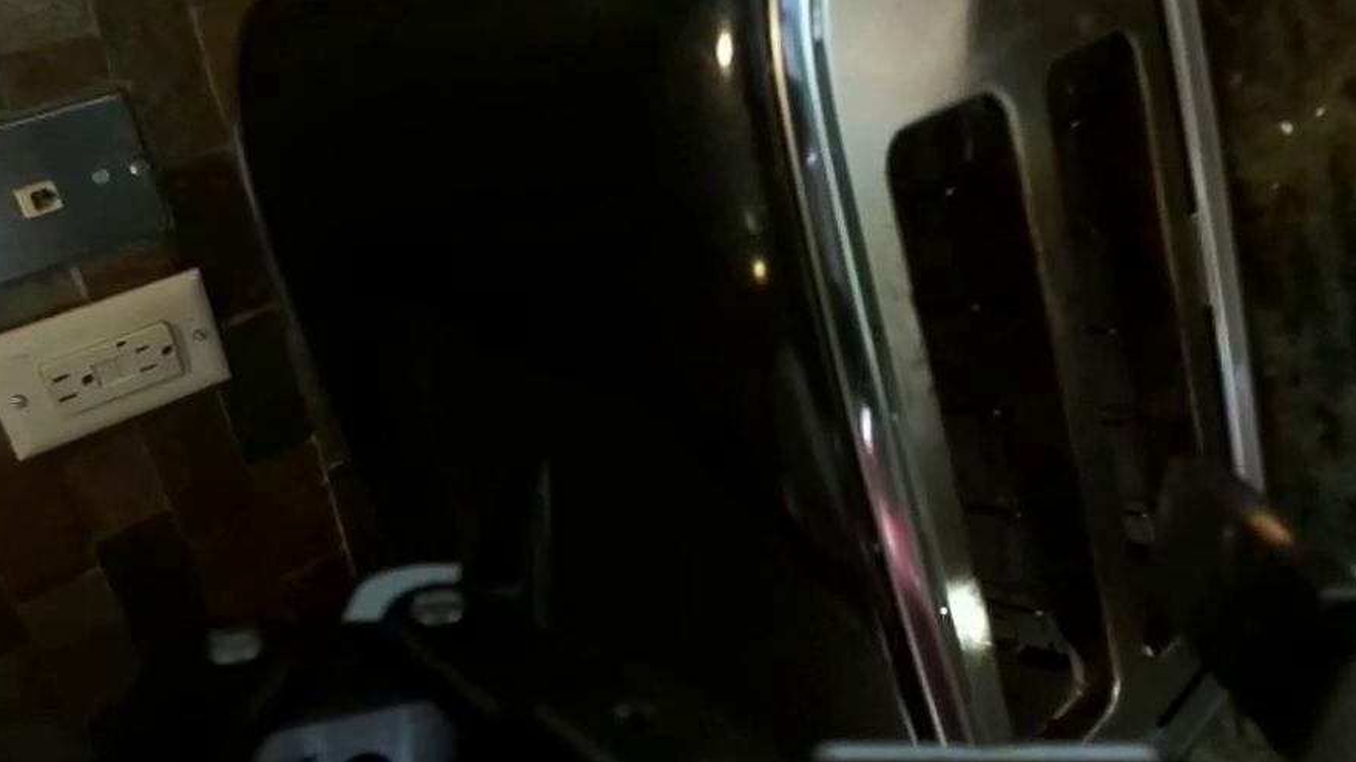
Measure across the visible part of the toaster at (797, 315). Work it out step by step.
Real span ~ 22.2 cm
Edges: (323, 382), (1233, 254)
Apparent span = sqrt((1233 - 323)**2 + (382 - 254)**2) = 919 px
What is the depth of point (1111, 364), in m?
0.27
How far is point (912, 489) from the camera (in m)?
0.20
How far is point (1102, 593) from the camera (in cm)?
24.6
